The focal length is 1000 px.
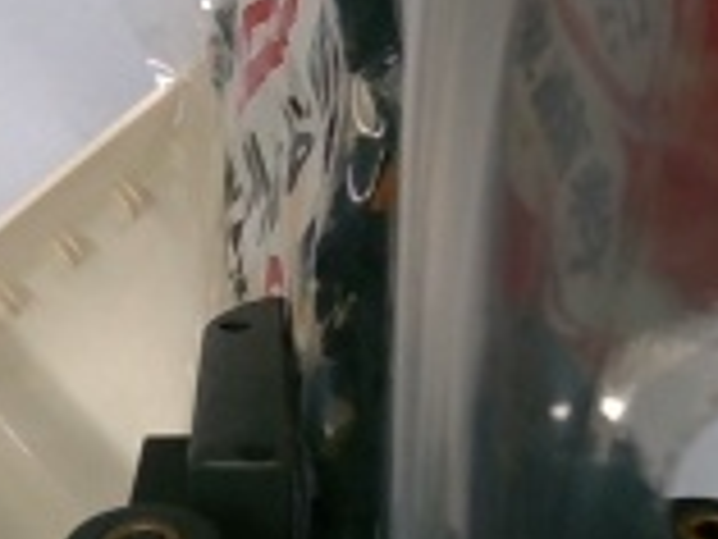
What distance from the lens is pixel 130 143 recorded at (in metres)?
0.291

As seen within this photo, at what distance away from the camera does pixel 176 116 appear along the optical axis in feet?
1.005

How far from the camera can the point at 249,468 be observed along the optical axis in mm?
80

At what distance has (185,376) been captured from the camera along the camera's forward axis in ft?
1.022

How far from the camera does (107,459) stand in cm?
30.3

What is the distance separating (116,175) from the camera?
30.2 cm

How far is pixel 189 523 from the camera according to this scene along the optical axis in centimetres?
7.4

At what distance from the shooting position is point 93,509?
11.74 inches

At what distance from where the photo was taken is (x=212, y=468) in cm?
8.0
